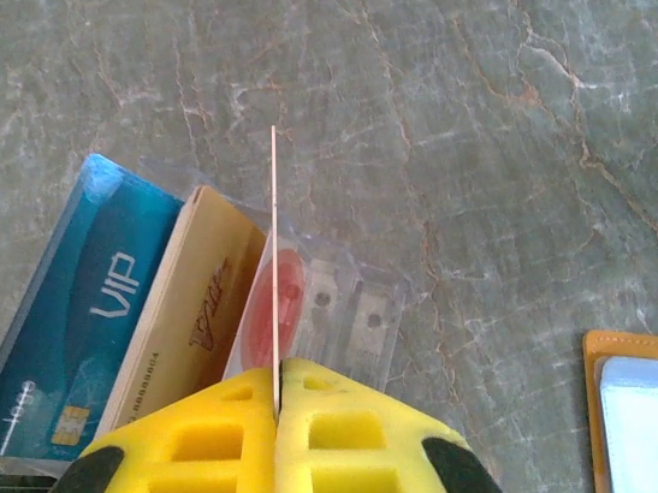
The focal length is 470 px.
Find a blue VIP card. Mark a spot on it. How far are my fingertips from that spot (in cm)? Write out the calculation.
Where the fingertips would meet: pixel (286, 387), depth ≈ 9.4 cm
Blue VIP card: pixel (41, 401), depth ≈ 13.6 cm
Ahead = object depth - fingertip depth = 13.6 - 9.4 = 4.2 cm
Right of the fingertips ≈ -7.0 cm
Down from the fingertips ≈ 2.0 cm
Distance = √(ahead² + right² + down²) = √(4.2² + (-7.0)² + 2.0²) = 8.4 cm
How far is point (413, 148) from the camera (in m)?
0.26
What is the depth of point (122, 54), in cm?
30.9
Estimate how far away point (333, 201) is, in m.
0.25
